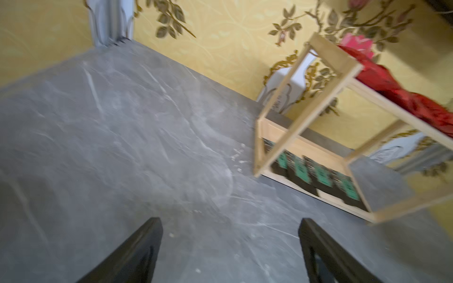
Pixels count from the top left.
Q1. Is the shelf post at [298, 124] to your left, gripper-wise? Yes or no?
A1. no

Q2. What's the approach distance from the fingertips to the shelf post at [298, 124]? Tell me briefly.
A2. The approach-axis offset between the TCP and the shelf post at [298, 124] is 159 millimeters.

